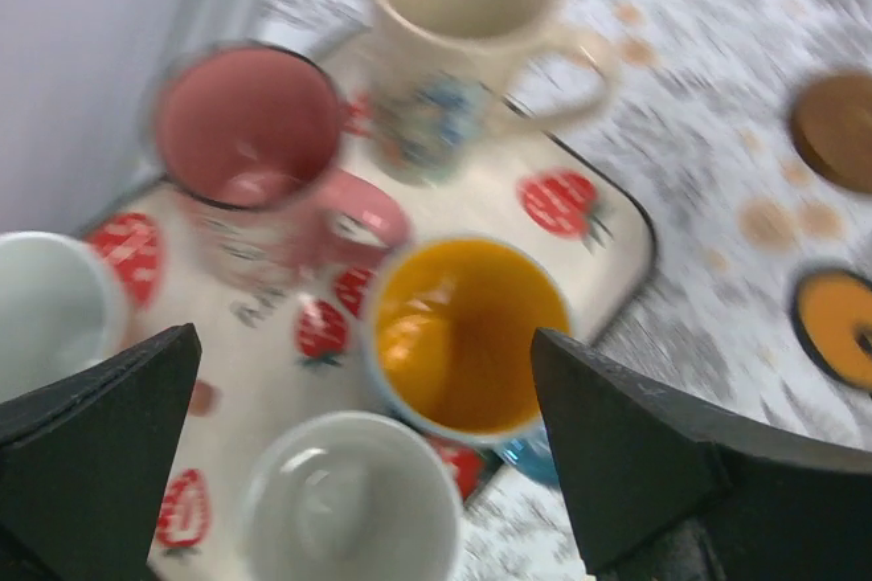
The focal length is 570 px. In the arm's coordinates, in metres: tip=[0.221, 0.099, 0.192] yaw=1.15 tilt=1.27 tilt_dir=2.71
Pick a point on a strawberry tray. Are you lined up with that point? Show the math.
Strawberry tray: pixel (601, 229)
Going straight down, the gripper lands at: (345, 429)
Error right in the picture ≈ 0.164 m
Error up in the picture ≈ 0.128 m
Picture right, in the arm's axes = (cos(yaw), sin(yaw)) = (cos(1.15), sin(1.15)) = (0.408, 0.913)
Picture up, in the arm's axes = (-sin(yaw), cos(yaw)) = (-0.913, 0.408)
Move = error right × picture right + error up × picture up = 0.164 × (0.408, 0.913) + 0.128 × (-0.913, 0.408) = (-0.050, 0.202) m
Target = tip + move = (0.221, 0.099) + (-0.050, 0.202) = (0.171, 0.301) m
Length of the move = √((-0.050)² + 0.202²) = 0.208 m
Lined up (within 0.02 m)? 0.208 ≥ 0.02, so no
